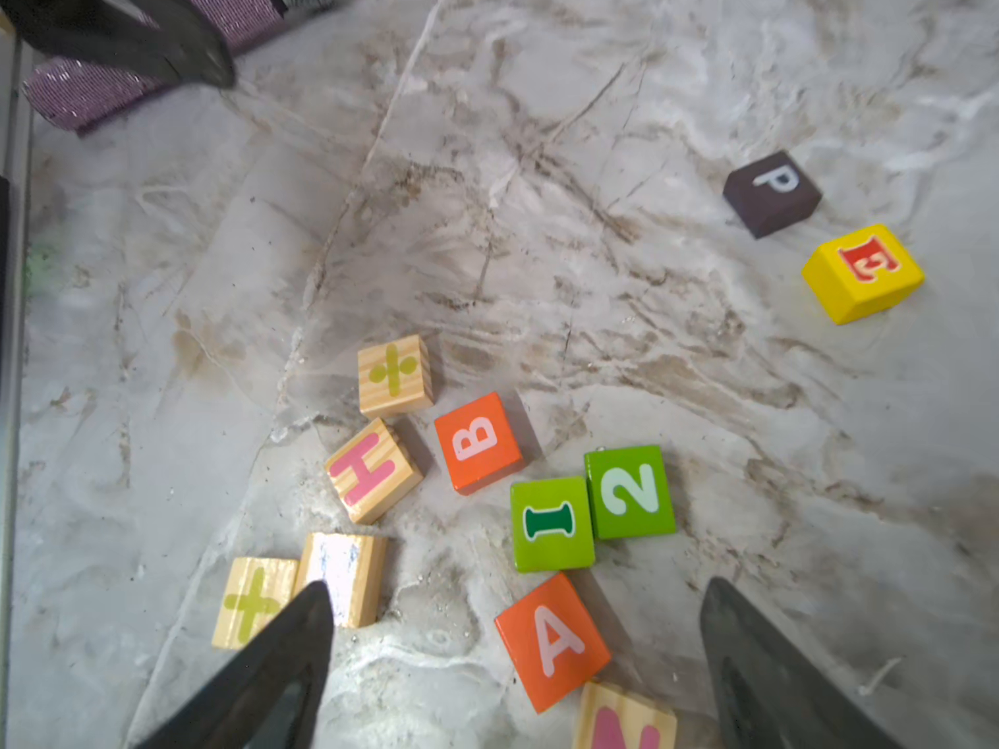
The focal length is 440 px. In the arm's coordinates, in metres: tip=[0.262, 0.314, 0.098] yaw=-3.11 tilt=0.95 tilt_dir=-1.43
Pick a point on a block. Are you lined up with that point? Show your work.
Block: pixel (551, 638)
Spot straight below the gripper: (548, 601)
Offset right in the picture ≈ 0.001 m
Offset up in the picture ≈ -0.010 m
Picture right, in the arm's axes = (cos(yaw), sin(yaw)) = (cos(-3.11), sin(-3.11)) = (-1.000, -0.032)
Picture up, in the arm's axes = (-sin(yaw), cos(yaw)) = (0.032, -1.000)
Move = offset right * picture right + offset up * picture up = 0.001 * (-1.000, -0.032) + (-0.010) * (0.032, -1.000) = (-0.001, 0.010) m
New position = tip + move = (0.262, 0.314) + (-0.001, 0.010) = (0.261, 0.324) m
Distance to move = sqrt((-0.001)^2 + 0.010^2) = 0.010 m
Lined up (within 0.02 m)? 0.010 < 0.02, so yes
